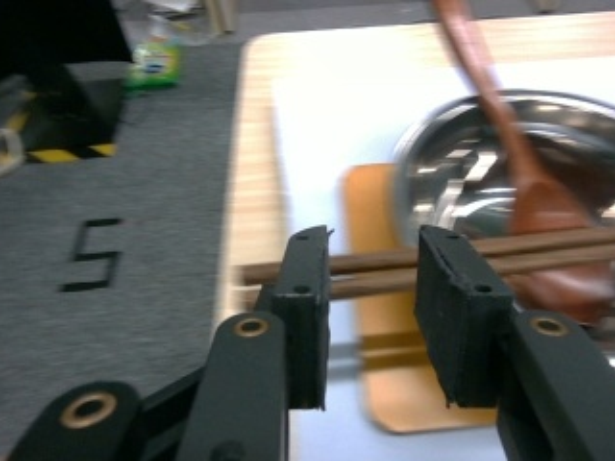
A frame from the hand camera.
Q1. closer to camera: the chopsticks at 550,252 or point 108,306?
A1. The chopsticks at 550,252.

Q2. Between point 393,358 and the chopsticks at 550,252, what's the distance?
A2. Approx. 3.1 inches.

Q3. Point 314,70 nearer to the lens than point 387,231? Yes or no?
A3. No.

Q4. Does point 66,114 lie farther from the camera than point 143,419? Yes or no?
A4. Yes.

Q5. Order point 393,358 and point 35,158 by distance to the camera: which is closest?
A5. Point 393,358.

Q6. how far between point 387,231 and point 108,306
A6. Approx. 35.3 inches.

